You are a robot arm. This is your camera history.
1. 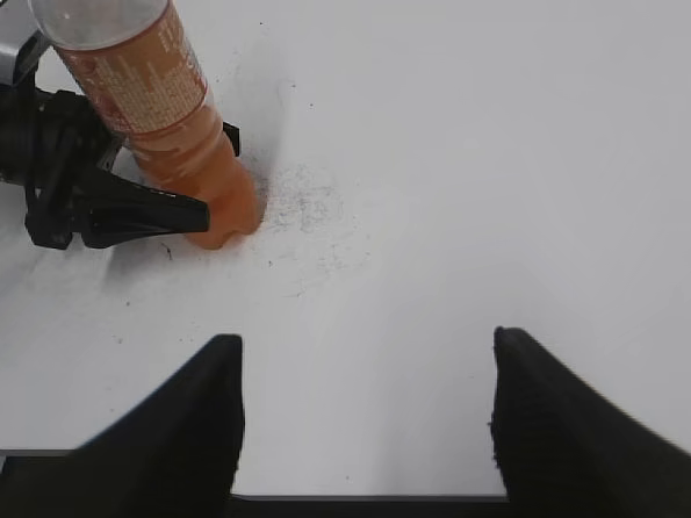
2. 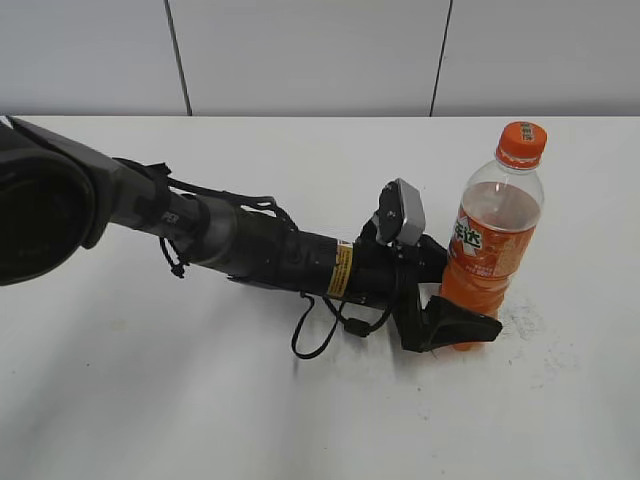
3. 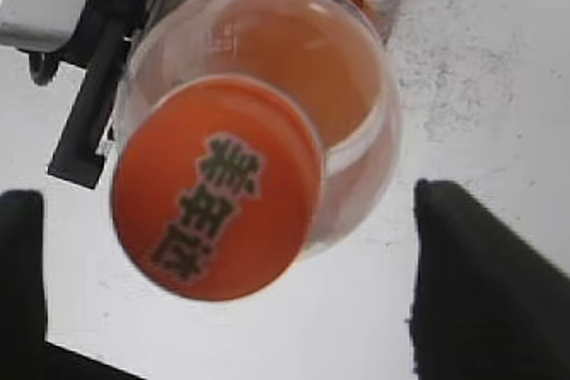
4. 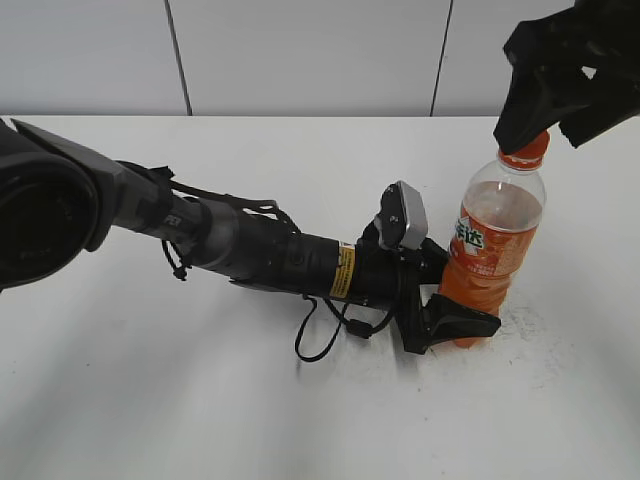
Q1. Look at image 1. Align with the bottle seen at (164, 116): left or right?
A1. Left.

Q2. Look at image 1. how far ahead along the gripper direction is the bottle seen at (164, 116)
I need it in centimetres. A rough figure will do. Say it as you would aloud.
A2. Twenty centimetres.

